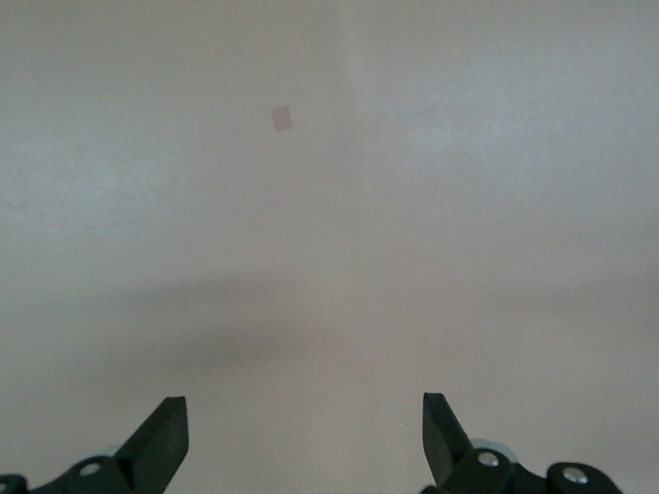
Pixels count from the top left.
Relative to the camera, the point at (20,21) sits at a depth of 51.9 centimetres.
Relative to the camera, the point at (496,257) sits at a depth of 55.9 centimetres.
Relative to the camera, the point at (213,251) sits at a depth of 56.1 centimetres.
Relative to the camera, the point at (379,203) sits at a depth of 54.9 centimetres.
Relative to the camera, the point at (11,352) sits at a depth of 58.3 centimetres.
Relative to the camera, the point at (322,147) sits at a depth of 53.9 centimetres.
